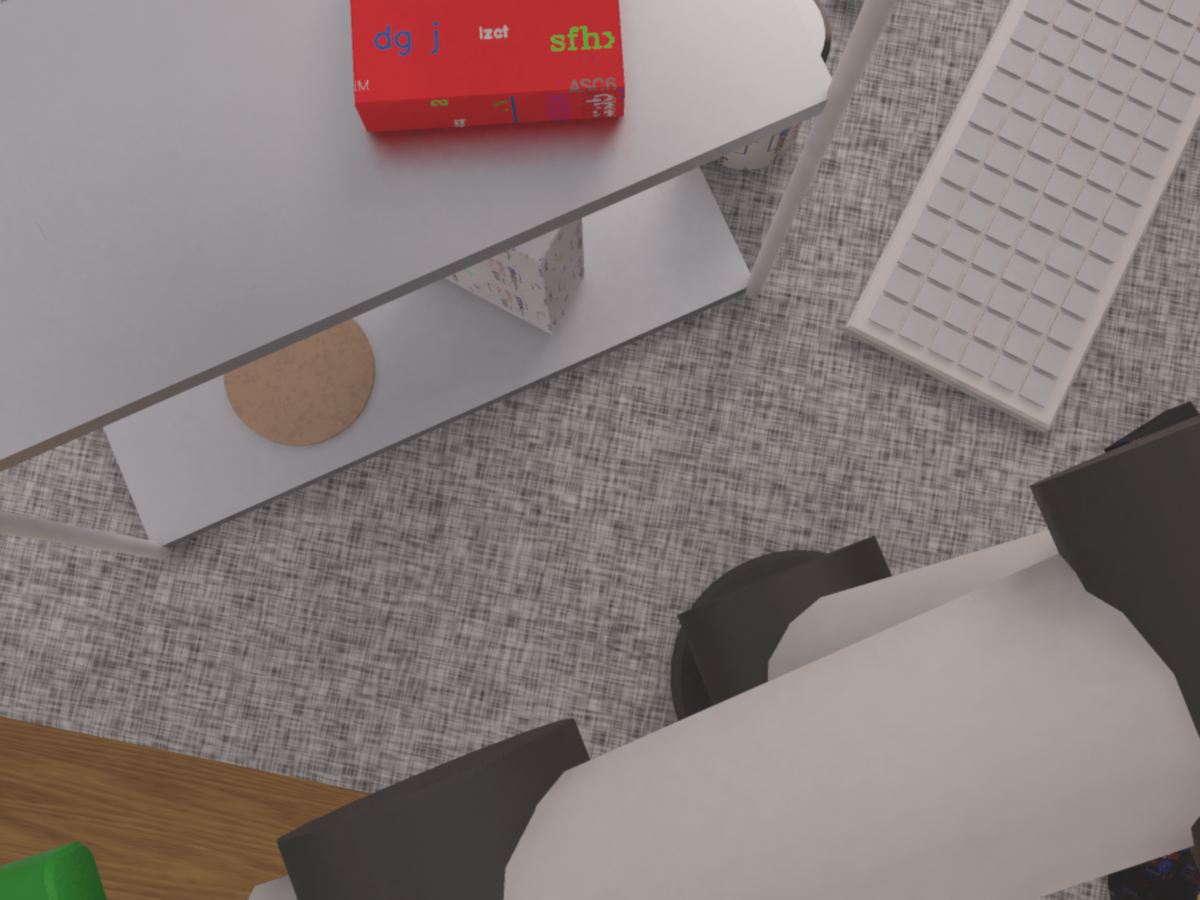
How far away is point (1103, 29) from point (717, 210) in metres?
0.253

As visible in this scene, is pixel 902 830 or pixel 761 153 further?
pixel 761 153

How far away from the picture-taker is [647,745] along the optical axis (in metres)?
0.428

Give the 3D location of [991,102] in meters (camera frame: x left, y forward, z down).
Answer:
(-0.229, 0.820, -0.203)

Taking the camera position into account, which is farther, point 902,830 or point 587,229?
point 587,229

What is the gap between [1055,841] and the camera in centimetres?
35.4

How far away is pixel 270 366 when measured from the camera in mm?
798

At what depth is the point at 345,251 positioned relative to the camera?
51.5 cm

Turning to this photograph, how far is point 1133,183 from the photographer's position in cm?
81.3

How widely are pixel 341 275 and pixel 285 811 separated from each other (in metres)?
1.061

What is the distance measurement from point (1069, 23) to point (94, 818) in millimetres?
1196

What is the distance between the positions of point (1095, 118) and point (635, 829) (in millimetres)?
587

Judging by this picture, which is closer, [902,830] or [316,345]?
[902,830]

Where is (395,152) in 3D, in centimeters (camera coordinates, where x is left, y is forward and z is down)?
(7.6, 52.0, -11.0)

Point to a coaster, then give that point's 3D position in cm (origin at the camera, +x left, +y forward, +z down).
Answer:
(306, 387), at (16.7, 79.7, -3.6)

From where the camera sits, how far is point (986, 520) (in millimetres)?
805

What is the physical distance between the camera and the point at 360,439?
0.797m

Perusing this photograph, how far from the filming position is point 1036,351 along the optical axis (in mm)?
804
